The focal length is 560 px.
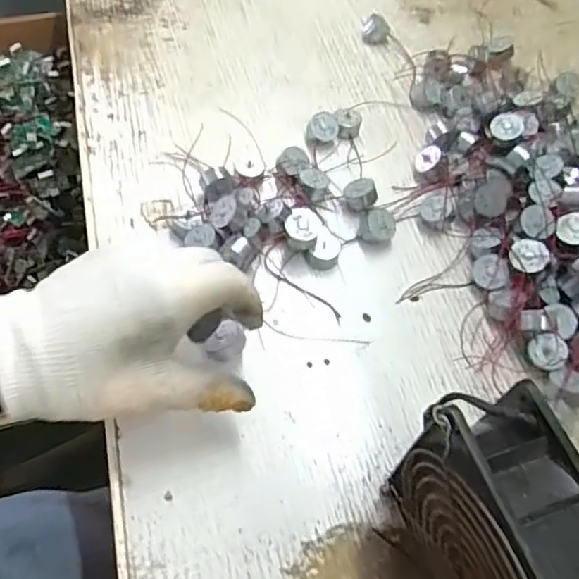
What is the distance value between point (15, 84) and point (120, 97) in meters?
0.147

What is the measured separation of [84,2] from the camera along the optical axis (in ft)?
1.733

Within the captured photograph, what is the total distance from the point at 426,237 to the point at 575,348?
0.127 metres

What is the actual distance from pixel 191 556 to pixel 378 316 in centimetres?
18.6

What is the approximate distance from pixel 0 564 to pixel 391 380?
27.6 centimetres

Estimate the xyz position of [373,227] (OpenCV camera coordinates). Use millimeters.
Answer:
(60, -45, 398)

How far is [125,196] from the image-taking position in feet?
1.370

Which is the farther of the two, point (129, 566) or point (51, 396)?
point (129, 566)

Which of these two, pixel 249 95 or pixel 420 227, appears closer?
pixel 420 227

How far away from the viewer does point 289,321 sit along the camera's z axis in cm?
37.0

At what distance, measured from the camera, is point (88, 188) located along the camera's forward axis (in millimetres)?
416

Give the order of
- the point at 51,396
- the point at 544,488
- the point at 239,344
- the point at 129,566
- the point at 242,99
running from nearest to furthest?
the point at 544,488
the point at 51,396
the point at 129,566
the point at 239,344
the point at 242,99

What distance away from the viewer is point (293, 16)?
546 mm

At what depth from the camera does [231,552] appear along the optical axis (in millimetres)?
295

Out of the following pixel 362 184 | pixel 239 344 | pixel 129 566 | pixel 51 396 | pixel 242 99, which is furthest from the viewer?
pixel 242 99

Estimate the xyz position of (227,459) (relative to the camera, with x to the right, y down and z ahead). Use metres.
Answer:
(-0.036, 0.098, 0.322)

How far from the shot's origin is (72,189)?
0.542 metres

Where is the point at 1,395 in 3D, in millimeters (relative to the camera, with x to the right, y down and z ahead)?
(-134, 49, 259)

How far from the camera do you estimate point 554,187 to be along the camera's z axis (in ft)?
1.308

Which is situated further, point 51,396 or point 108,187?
point 108,187

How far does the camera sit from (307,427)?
0.335 metres

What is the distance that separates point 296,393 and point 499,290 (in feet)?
0.515

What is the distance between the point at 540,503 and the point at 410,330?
0.177m
